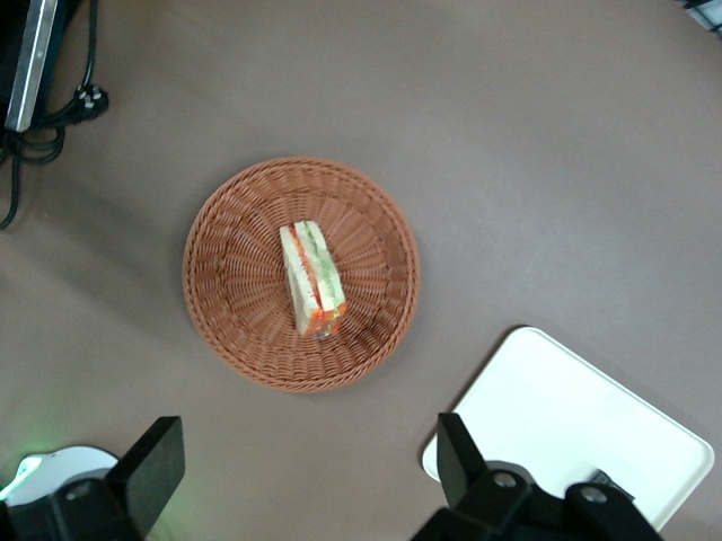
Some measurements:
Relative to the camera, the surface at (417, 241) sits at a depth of 59.3 cm.
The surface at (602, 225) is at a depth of 59.6 cm.
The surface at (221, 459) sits 63.4 cm from the camera.
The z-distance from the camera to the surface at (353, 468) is 64.2 cm.
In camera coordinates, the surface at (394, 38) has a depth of 55.4 cm.
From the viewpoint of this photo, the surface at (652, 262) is 60.5 cm away.
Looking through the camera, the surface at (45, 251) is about 58.4 cm away.
